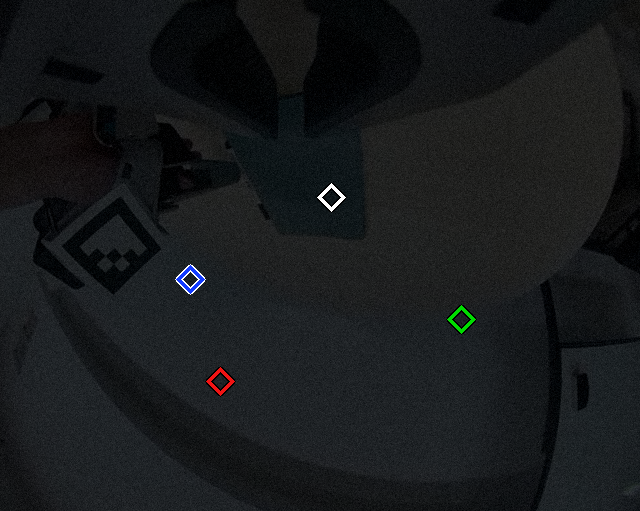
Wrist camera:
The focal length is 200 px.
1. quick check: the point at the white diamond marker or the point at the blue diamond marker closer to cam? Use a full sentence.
Of the point at the white diamond marker and the point at the blue diamond marker, the shallower in depth is the point at the white diamond marker.
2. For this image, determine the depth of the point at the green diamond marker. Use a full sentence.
The camera's distance to the point at the green diamond marker comes out to 0.811 m.
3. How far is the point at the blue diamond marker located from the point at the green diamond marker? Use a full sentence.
The distance separating the point at the blue diamond marker and the point at the green diamond marker is roughly 1.371 m.
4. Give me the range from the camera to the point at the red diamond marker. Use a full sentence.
The estimated depth of the point at the red diamond marker from the camera is 0.732 m.
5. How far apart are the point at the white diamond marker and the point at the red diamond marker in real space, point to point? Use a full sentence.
A straight line from the point at the white diamond marker to the point at the red diamond marker would be 0.895 m long.
